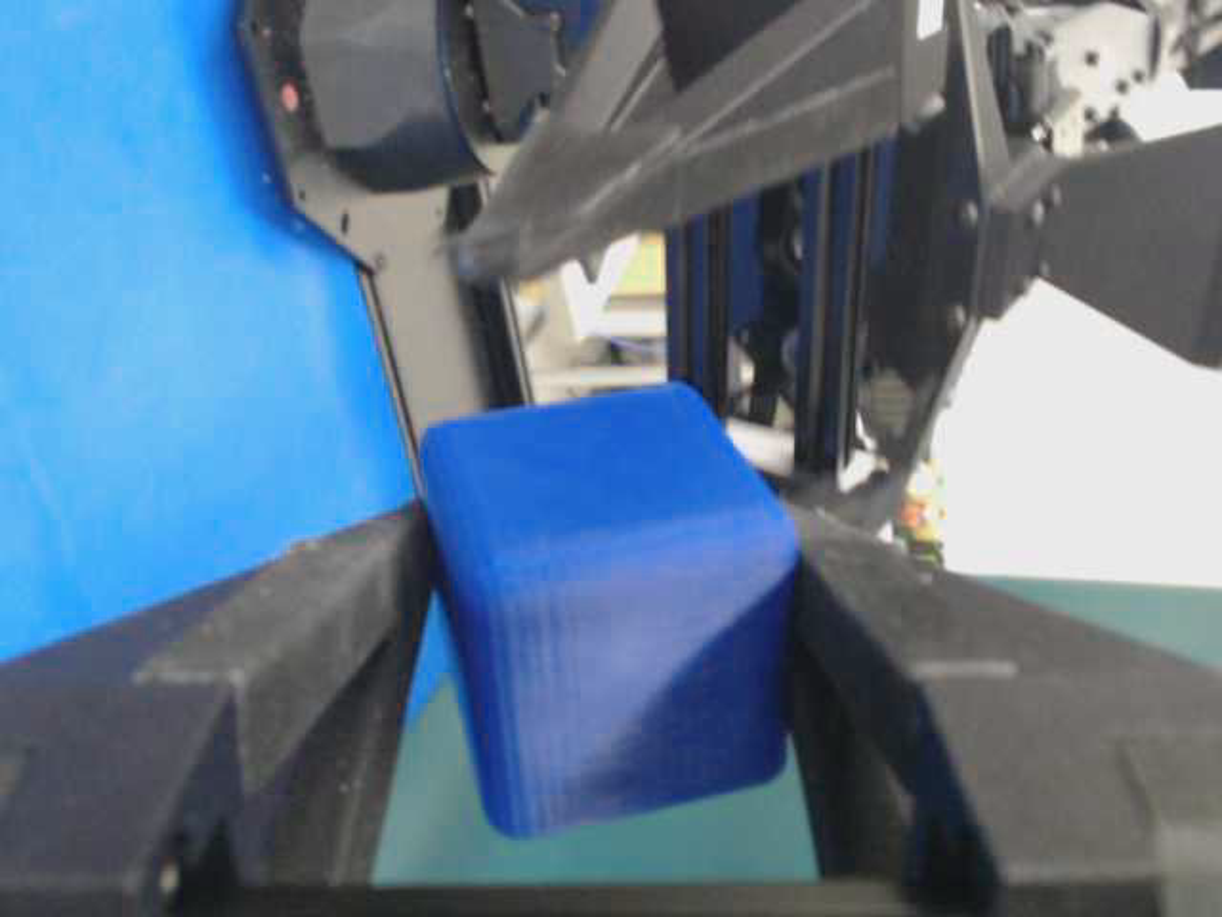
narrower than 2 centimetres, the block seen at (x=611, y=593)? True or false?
False
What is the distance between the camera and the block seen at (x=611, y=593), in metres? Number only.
0.132
